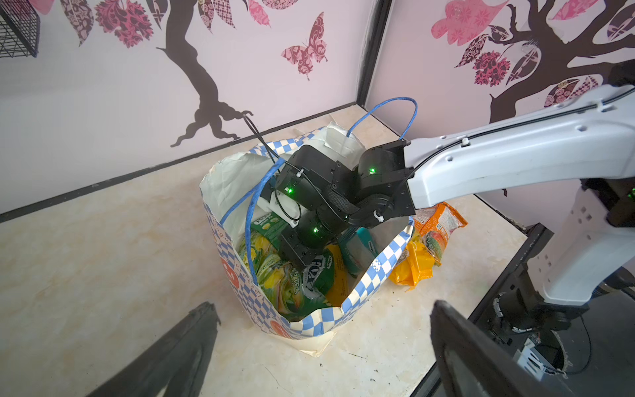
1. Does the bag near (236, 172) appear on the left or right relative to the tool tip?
left
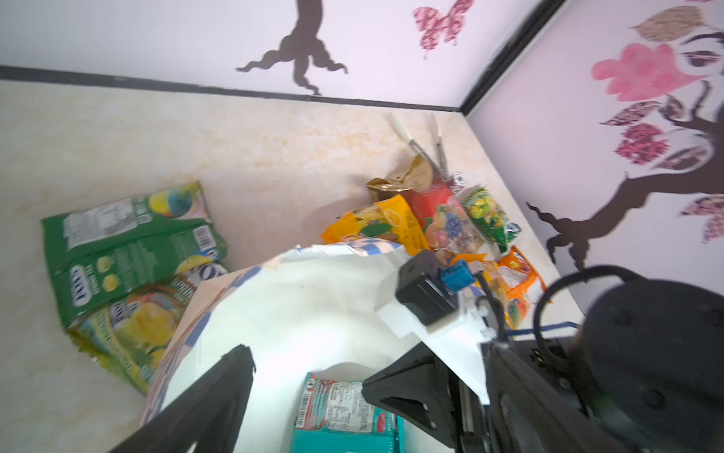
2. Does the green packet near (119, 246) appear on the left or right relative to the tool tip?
left
